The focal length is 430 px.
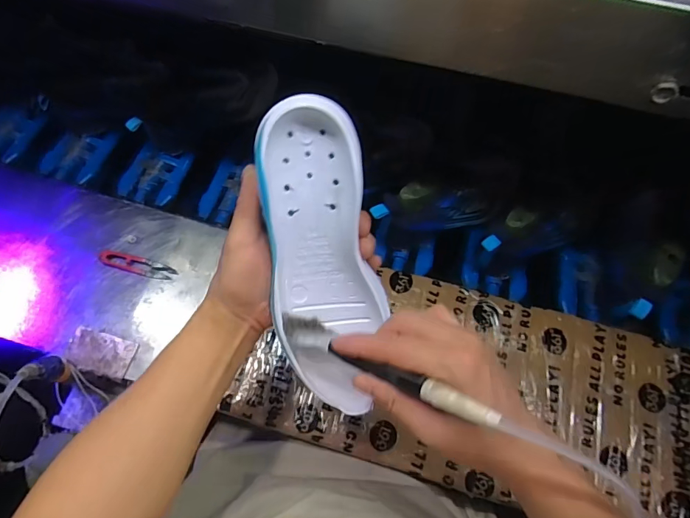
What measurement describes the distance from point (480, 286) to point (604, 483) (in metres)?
0.270

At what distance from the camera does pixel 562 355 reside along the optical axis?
55.1 cm

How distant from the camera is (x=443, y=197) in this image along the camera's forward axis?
1.930 ft

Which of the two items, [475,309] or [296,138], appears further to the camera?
[475,309]

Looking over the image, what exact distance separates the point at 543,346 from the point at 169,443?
1.476ft

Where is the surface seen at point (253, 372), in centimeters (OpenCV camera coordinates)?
(-11.3, 13.9, 51.8)

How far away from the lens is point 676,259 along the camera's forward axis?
1.814 ft

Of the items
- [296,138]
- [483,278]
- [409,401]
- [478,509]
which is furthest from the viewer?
[483,278]

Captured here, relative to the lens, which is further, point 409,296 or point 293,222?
point 409,296

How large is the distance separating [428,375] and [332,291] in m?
0.115

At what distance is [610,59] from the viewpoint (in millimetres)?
337

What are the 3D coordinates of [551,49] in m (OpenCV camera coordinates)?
(0.172, -0.175, 0.368)

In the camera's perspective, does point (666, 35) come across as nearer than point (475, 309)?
Yes

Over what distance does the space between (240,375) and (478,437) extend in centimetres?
32.1

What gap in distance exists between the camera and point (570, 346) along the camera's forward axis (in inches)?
21.93

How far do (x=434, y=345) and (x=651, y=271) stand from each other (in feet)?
1.410

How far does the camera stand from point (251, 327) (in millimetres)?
359

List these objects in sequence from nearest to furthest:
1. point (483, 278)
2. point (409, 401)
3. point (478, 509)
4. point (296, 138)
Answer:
point (409, 401) → point (296, 138) → point (478, 509) → point (483, 278)

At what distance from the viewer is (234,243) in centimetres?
32.6

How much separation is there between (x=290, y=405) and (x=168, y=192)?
393 millimetres

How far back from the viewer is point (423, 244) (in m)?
0.652

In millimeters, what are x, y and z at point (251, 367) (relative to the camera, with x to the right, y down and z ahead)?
(-117, 133, 519)

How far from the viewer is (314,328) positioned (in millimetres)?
353
